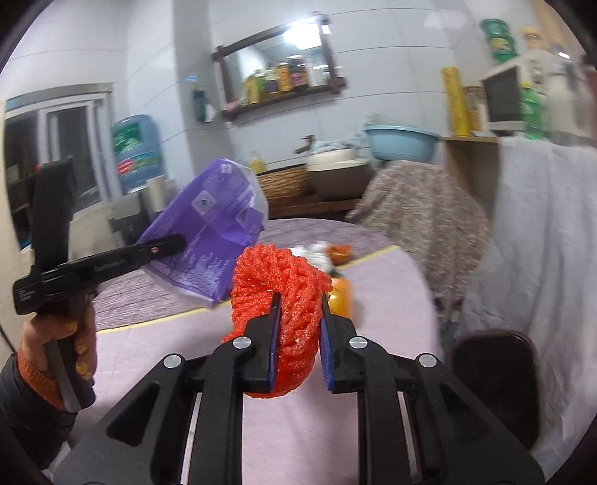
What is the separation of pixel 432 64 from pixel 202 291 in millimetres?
1452

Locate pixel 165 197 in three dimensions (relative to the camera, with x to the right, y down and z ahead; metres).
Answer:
(-0.628, -0.204, 0.933)

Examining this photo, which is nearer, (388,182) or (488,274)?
(488,274)

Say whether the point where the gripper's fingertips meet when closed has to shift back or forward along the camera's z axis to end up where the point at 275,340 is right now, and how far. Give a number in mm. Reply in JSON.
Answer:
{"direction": "back", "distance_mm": 47}

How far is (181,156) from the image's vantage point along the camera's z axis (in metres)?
1.021

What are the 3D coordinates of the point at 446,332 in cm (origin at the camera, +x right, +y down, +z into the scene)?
(67.8, 42.2, 84.6)

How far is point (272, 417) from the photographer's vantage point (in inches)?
6.49

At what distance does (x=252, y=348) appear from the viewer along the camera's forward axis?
7.3cm

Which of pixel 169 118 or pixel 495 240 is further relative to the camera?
pixel 169 118

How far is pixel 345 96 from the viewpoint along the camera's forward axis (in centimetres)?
105.4

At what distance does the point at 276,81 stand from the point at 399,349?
131.5 cm

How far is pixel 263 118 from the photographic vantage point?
1.222 metres

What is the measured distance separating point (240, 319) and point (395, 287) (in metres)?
0.261

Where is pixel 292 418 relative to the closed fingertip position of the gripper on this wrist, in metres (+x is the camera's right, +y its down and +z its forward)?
(-0.008, 0.123, 0.032)

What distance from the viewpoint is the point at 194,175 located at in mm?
1051

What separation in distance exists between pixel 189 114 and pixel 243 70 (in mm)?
493

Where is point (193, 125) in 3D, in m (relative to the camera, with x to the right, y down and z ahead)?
(-0.560, -0.613, 1.015)

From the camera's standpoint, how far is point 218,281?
211mm

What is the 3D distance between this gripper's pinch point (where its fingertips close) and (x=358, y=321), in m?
0.166

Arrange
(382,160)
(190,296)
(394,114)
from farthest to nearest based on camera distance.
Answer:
(394,114) > (382,160) > (190,296)

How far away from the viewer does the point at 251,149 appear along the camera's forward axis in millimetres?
1318

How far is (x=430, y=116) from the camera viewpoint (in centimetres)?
96.2

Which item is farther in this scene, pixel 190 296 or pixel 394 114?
pixel 394 114

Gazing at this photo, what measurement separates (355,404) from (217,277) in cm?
17.7

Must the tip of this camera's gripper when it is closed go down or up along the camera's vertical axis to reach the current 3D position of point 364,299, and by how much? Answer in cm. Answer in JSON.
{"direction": "down", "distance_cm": 4.5}

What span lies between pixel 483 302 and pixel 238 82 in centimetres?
167.0

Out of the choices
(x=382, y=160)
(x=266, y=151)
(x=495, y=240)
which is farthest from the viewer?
(x=266, y=151)
